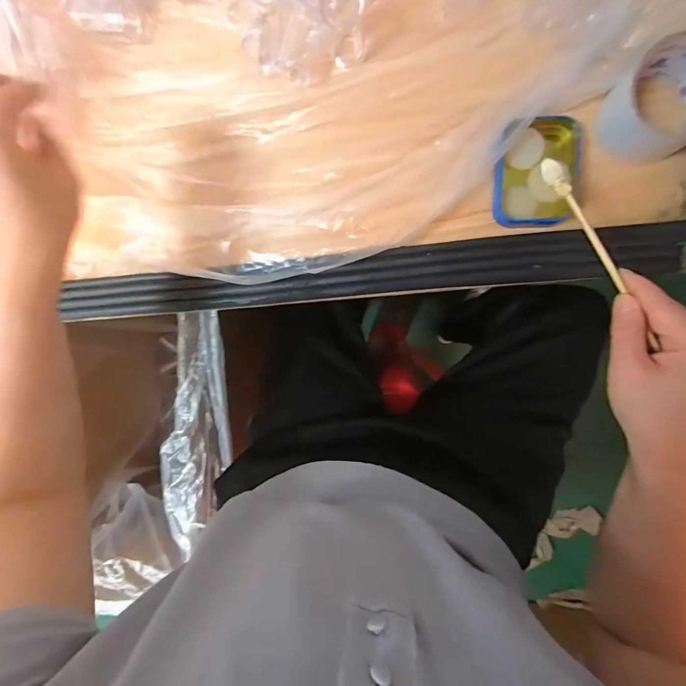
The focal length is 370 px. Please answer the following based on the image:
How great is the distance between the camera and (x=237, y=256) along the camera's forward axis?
1.264ft

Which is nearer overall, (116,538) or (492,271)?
(492,271)

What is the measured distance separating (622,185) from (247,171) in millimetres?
383

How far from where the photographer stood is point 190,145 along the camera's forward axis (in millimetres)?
402

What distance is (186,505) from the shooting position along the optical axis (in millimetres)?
538

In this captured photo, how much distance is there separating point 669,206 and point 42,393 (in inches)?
22.88

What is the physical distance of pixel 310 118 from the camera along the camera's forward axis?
1.271 ft

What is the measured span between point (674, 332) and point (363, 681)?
0.29m

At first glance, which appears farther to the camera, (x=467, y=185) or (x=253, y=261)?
(x=253, y=261)

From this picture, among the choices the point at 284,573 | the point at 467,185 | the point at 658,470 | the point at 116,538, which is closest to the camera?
the point at 284,573

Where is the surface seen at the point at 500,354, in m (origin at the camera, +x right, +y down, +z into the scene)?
(0.239, 0.017, 0.562)

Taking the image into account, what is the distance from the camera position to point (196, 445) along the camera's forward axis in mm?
539

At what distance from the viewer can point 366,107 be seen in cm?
38.8

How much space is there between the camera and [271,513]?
0.30 metres

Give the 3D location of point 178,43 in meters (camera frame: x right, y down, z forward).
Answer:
(-0.179, -0.326, 0.403)

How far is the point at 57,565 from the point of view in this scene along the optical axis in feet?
0.87

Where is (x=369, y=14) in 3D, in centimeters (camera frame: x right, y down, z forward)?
(2.7, -33.6, 37.9)

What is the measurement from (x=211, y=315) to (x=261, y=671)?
0.41 meters

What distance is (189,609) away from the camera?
213mm

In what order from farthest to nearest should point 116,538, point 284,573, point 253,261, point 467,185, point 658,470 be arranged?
1. point 116,538
2. point 253,261
3. point 467,185
4. point 658,470
5. point 284,573

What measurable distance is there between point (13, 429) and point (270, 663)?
9.51 inches

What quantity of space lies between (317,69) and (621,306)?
364 millimetres

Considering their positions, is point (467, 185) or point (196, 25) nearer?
point (467, 185)
